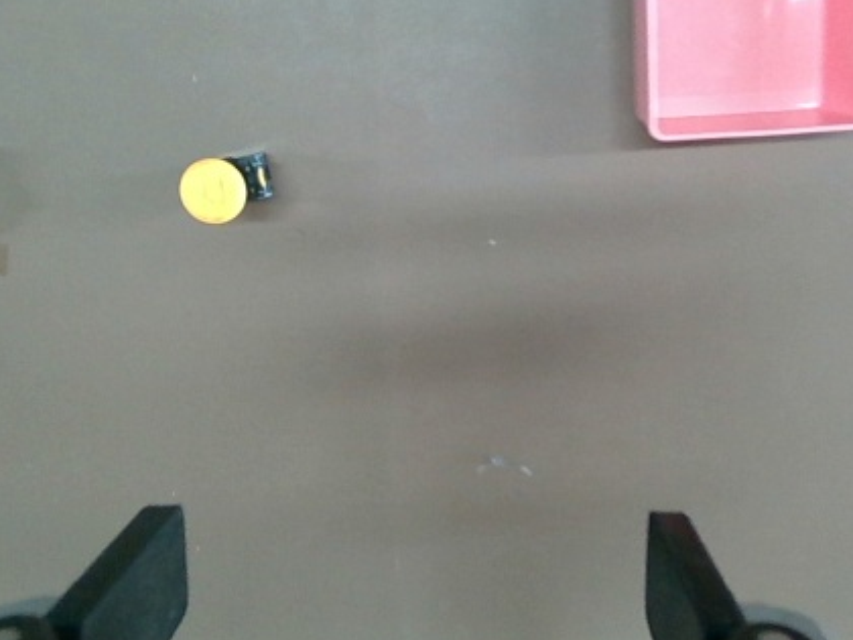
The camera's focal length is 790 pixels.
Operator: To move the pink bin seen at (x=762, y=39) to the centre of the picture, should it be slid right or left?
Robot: left
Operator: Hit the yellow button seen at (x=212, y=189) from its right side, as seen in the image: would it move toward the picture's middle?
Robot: no
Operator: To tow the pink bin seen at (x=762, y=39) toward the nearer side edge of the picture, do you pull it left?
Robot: no
